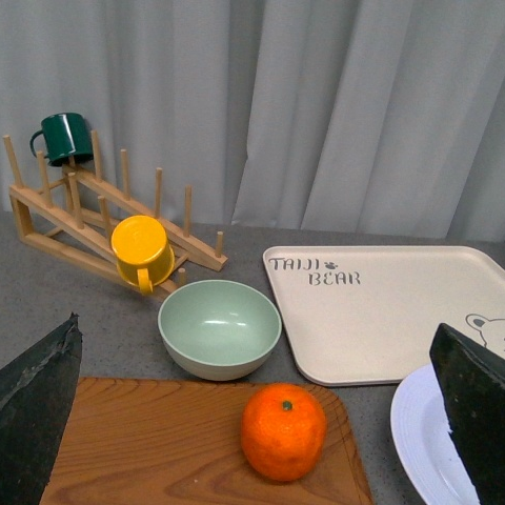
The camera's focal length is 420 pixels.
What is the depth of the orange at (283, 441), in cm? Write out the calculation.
Actual span ~ 7.8 cm
Edge pixels: (283, 383), (283, 482)
Span in pixels = 482 - 383 = 99 px
Depth = focal length * actual span / span in pixels = 420 * 7.8 / 99 = 33.1 cm
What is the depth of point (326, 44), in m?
0.606
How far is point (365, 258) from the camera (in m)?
0.694
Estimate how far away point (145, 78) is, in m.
0.624
